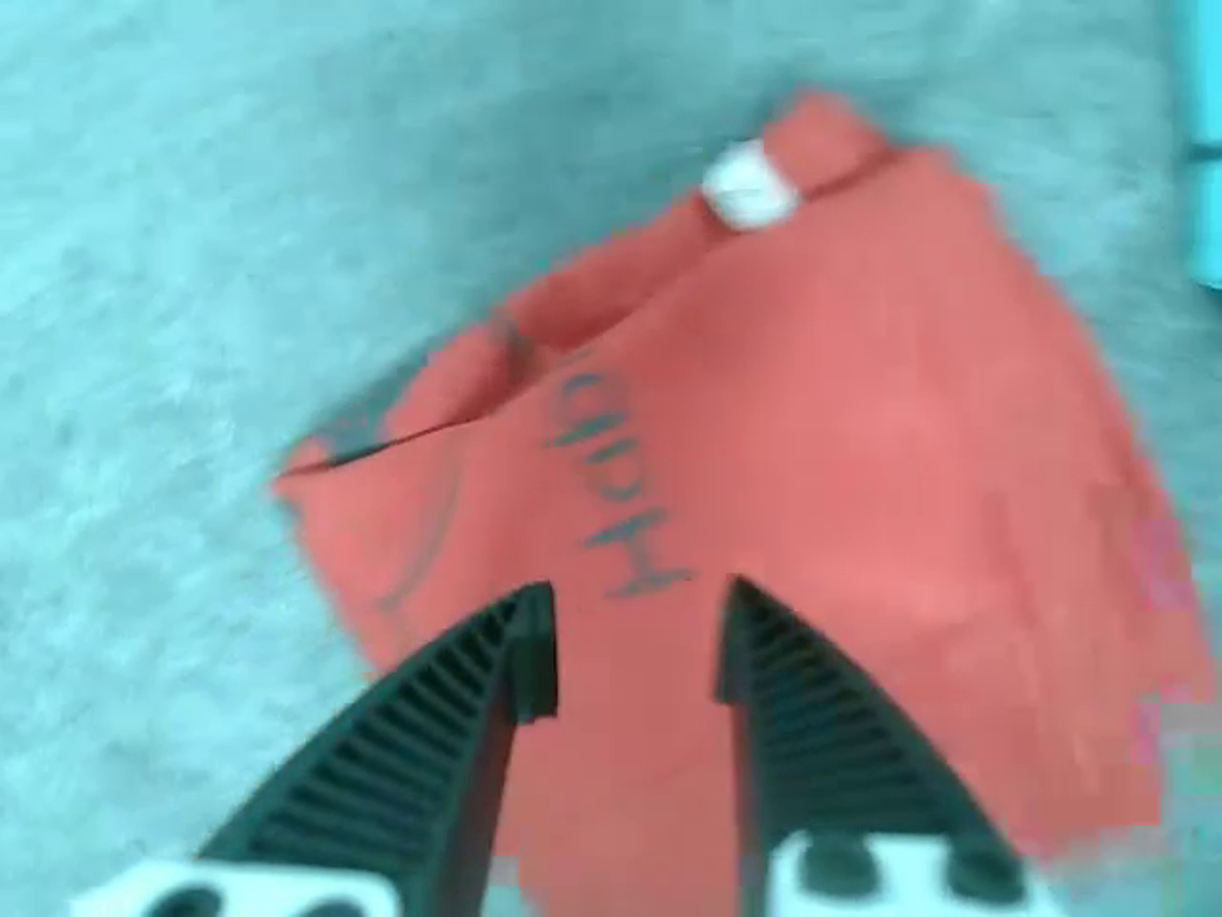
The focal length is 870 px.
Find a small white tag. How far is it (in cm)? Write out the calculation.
Position in the image: (749, 186)
Opposite edges: (722, 156), (771, 224)
Size in pixels = √((771 - 722)² + (224 - 156)²) = 84 px
Physical size ≈ 1.6 cm
Distance = focal length × physical size / size in pixels = 870 × 1.6 / 84 = 16.6 cm
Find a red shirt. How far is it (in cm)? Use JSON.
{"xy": [858, 438], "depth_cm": 17.5}
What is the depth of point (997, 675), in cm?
19.2
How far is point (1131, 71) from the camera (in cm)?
15.9
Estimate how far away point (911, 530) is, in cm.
18.1
